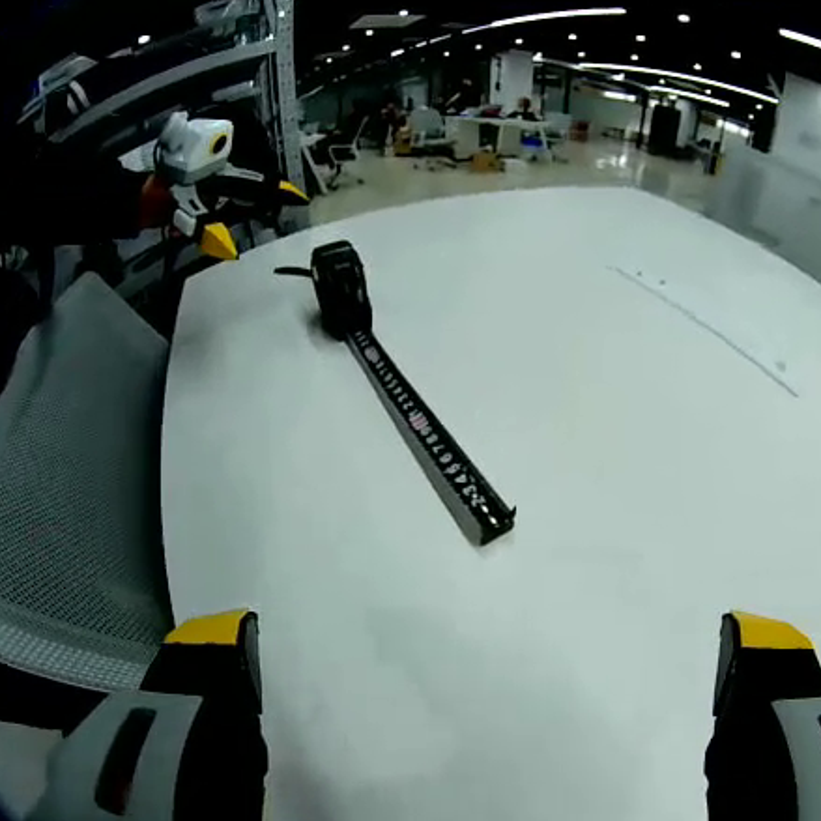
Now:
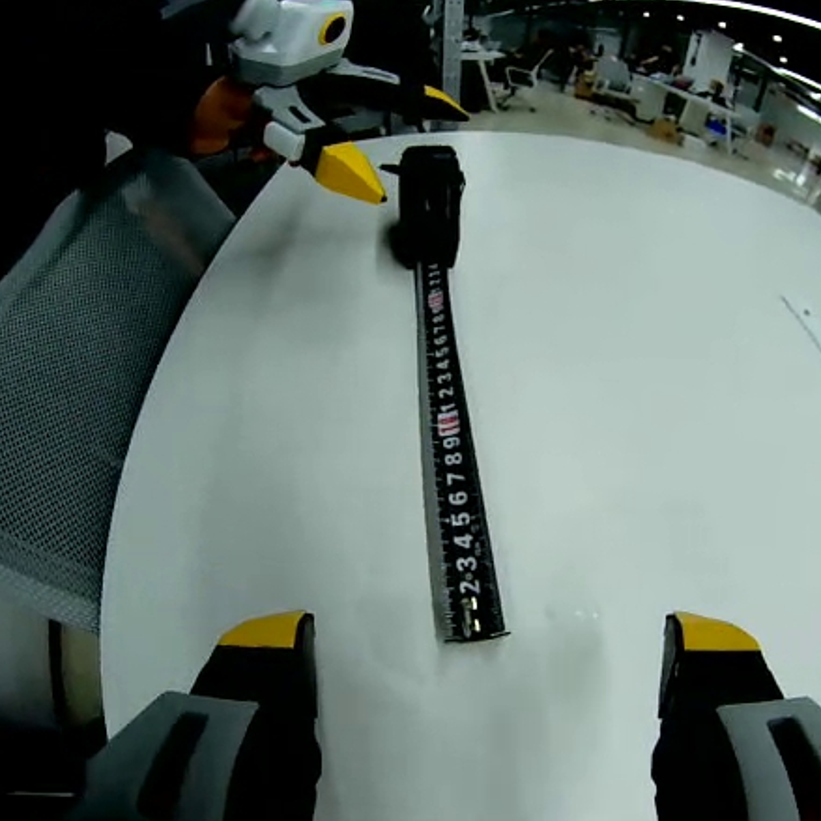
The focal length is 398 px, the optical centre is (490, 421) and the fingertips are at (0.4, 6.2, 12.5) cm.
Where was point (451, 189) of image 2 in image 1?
[358, 275]
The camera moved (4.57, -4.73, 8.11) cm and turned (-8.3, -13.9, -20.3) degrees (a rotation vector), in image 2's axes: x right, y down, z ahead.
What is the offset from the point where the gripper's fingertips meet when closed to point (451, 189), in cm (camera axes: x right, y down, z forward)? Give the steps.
Match in image 1: (358, 275)
Lens distortion: too large to triangulate
Estimated depth: about 24.4 cm
Right of the camera: about -2.7 cm
Down from the camera: about -16.2 cm
Offset = (right, down, depth) - fingertips = (-2.7, -16.2, 24.4) - (0.4, 6.2, 12.5) = (-3.1, -22.4, 11.9) cm
Between the fingers? no
